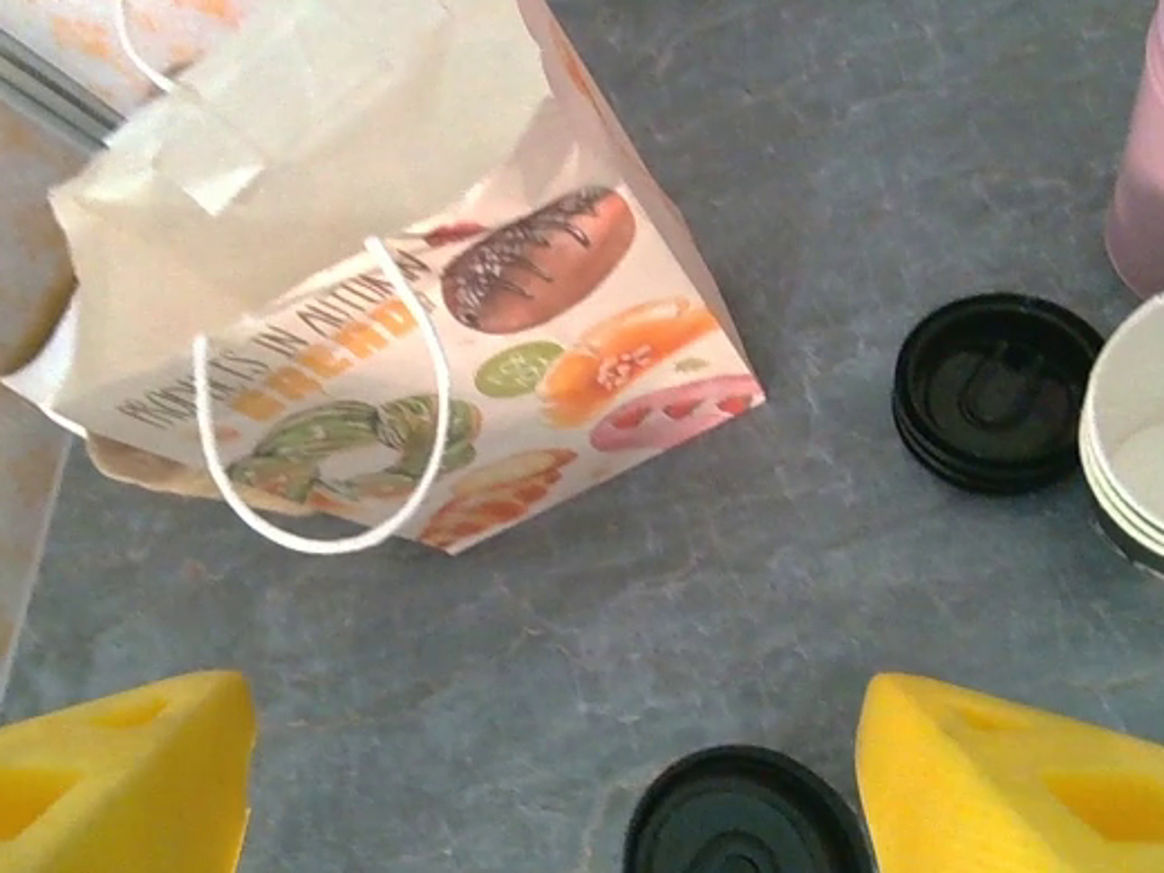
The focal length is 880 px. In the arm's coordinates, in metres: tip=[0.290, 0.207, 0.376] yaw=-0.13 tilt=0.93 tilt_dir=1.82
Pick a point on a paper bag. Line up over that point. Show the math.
Paper bag: pixel (404, 101)
Going straight down, the gripper lands at: (912, 734)
Offset right in the picture ≈ -0.151 m
Offset up in the picture ≈ 0.258 m
Picture right, in the arm's axes = (cos(yaw), sin(yaw)) = (cos(-0.13), sin(-0.13)) = (0.992, -0.130)
Picture up, in the arm's axes = (-sin(yaw), cos(yaw)) = (0.130, 0.992)
Move = offset right × picture right + offset up × picture up = -0.151 × (0.992, -0.130) + 0.258 × (0.130, 0.992) = (-0.116, 0.276) m
New position = tip + move = (0.290, 0.207) + (-0.116, 0.276) = (0.174, 0.483) m
Distance to move = √((-0.116)² + 0.276²) = 0.299 m
Lined up before the move (within 0.02 m)? 0.299 ≥ 0.02, so no
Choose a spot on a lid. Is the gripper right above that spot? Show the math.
Lid: pixel (990, 372)
Going straight down, the gripper lands at: (912, 734)
Offset right in the picture ≈ 0.060 m
Offset up in the picture ≈ 0.156 m
Picture right, in the arm's axes = (cos(yaw), sin(yaw)) = (cos(-0.13), sin(-0.13)) = (0.992, -0.130)
Picture up, in the arm's axes = (-sin(yaw), cos(yaw)) = (0.130, 0.992)
Move = offset right × picture right + offset up × picture up = 0.060 × (0.992, -0.130) + 0.156 × (0.130, 0.992) = (0.080, 0.147) m
New position = tip + move = (0.290, 0.207) + (0.080, 0.147) = (0.370, 0.354) m
Distance to move = √(0.080² + 0.147²) = 0.167 m
Lined up (within 0.02 m)? 0.167 ≥ 0.02, so no
